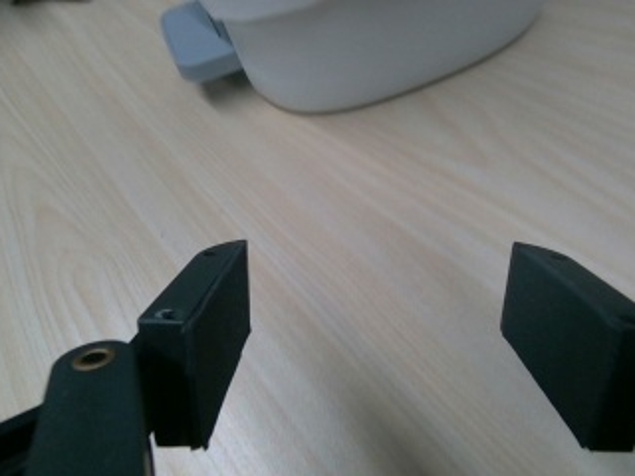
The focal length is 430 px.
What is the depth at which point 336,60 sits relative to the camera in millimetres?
197

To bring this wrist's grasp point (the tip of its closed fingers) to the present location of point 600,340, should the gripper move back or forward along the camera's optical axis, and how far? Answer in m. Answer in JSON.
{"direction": "back", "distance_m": 0.044}

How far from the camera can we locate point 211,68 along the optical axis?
224mm

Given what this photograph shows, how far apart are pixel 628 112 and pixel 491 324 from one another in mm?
127

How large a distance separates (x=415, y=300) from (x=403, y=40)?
119mm

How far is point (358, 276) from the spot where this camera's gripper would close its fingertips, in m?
0.059

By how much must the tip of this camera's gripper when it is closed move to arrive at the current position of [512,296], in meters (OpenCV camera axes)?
(0.031, 0.007, -0.017)

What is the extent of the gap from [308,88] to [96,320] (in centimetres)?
14.2

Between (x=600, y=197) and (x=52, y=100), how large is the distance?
1.027 ft

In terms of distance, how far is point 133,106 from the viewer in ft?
0.854

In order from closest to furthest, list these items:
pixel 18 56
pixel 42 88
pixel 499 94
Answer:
pixel 499 94
pixel 42 88
pixel 18 56

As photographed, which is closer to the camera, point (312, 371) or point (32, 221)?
point (312, 371)

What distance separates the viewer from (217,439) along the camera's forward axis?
146 millimetres

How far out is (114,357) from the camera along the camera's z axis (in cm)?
6.6

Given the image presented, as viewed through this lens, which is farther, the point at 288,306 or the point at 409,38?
the point at 409,38

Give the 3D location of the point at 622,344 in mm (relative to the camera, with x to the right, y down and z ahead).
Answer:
(47, 16, 64)

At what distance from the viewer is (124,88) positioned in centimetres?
27.3

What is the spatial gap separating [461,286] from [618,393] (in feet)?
0.309

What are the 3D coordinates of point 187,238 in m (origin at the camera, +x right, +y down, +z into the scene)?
(-0.058, 0.000, 0.197)

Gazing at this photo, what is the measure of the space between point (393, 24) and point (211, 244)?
0.126 m

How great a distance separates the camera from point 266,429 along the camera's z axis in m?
0.145

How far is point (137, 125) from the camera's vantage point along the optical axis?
0.249m

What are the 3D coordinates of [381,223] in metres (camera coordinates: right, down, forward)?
(0.028, -0.006, 0.183)

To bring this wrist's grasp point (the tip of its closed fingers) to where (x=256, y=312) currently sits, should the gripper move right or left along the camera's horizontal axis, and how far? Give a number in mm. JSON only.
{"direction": "left", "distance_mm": 37}

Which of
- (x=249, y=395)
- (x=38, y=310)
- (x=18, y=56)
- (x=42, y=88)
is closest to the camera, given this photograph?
(x=249, y=395)

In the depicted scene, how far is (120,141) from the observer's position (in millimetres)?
244

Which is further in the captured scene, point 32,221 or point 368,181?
point 32,221
